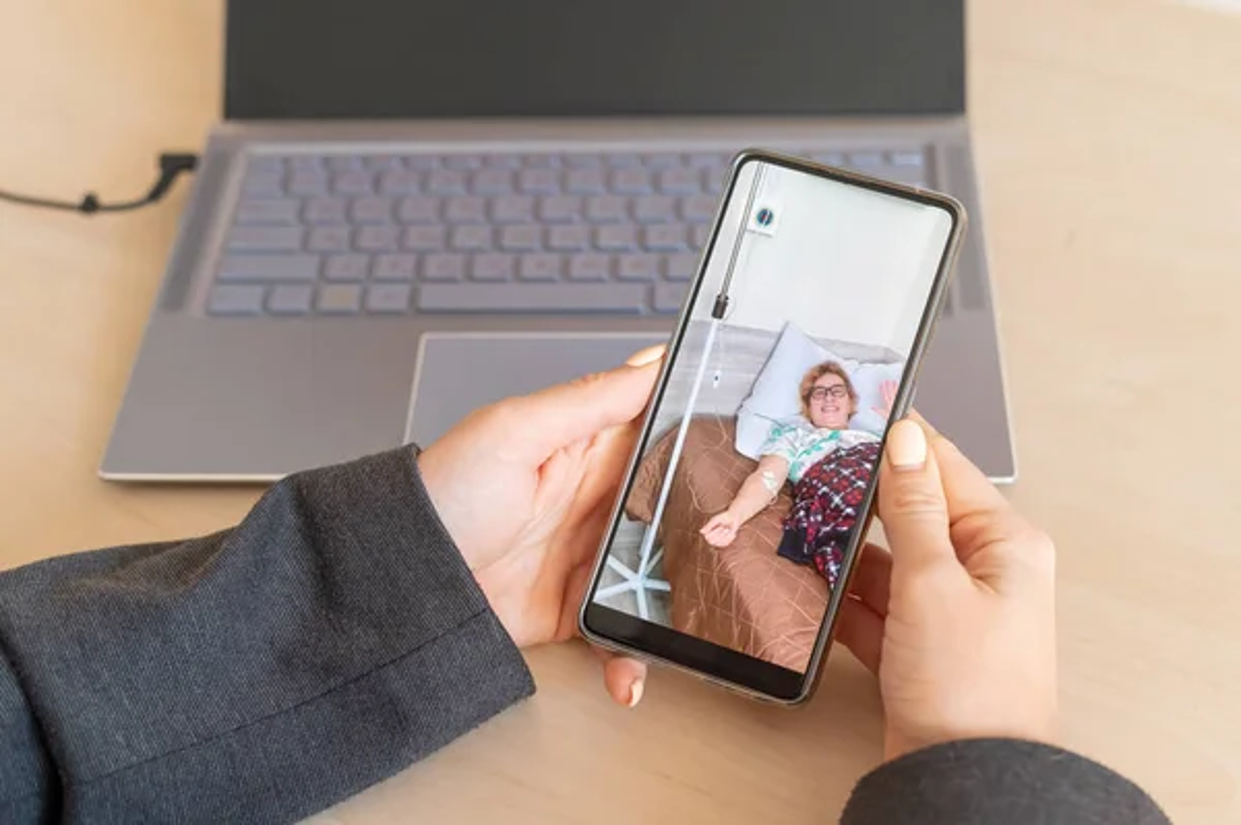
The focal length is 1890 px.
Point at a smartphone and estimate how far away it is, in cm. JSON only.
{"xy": [770, 424], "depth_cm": 59.8}
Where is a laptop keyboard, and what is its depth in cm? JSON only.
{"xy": [480, 228], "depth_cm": 74.0}
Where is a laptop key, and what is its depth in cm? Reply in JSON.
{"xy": [532, 298], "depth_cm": 71.5}
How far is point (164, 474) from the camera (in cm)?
67.4
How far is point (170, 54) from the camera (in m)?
0.838
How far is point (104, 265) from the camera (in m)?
0.760
